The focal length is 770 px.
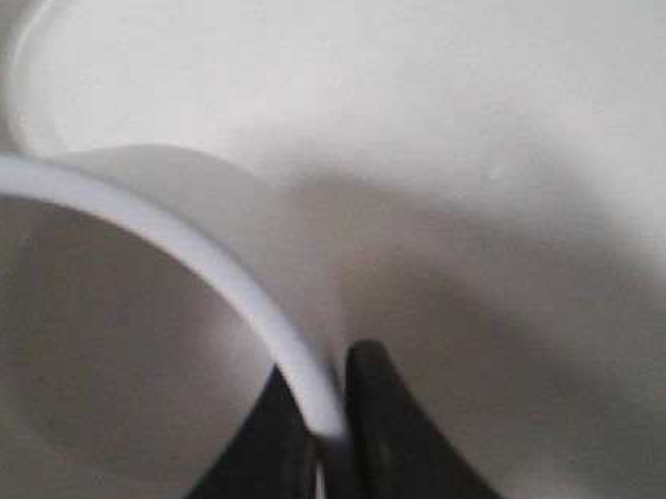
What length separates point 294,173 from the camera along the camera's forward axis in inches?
7.84

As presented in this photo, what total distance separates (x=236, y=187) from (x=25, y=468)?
0.074 meters

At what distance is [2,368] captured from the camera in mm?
164

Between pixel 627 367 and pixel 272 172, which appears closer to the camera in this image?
pixel 627 367

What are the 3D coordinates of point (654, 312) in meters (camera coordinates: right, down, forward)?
(0.066, 0.013, 0.161)

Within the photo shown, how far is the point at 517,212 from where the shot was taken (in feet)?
0.571

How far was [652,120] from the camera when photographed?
161mm

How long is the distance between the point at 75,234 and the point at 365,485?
0.106 metres

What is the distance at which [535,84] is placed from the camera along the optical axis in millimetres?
172

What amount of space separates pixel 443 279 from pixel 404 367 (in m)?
0.023

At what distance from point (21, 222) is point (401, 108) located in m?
0.091

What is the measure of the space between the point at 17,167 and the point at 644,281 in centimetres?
12.7

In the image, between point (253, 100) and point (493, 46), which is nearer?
point (493, 46)

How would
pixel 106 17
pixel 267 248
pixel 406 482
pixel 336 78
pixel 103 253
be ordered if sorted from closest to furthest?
pixel 406 482
pixel 267 248
pixel 103 253
pixel 336 78
pixel 106 17

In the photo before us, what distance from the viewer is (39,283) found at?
16.8 cm

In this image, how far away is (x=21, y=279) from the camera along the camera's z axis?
0.165 m

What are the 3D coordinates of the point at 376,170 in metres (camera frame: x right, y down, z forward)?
(0.011, -0.019, 0.189)

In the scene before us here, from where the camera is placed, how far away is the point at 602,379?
6.51 inches

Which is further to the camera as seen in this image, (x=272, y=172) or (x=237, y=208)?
(x=272, y=172)

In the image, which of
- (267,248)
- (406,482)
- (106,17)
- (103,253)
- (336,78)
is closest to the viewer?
(406,482)

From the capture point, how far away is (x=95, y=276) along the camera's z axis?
0.173 m

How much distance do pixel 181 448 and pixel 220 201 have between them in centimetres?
6.0

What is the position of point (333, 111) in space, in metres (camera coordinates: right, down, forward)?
(0.000, -0.036, 0.196)
